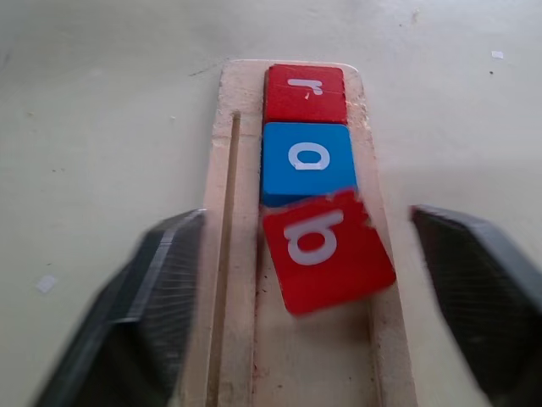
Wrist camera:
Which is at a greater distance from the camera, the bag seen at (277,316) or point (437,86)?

Not in this picture.

